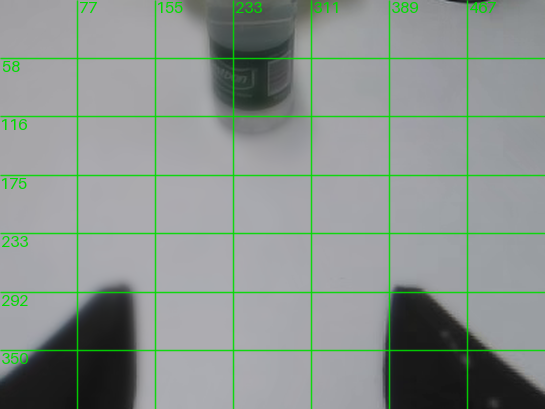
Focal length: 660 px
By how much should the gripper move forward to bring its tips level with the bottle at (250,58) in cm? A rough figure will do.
32 cm
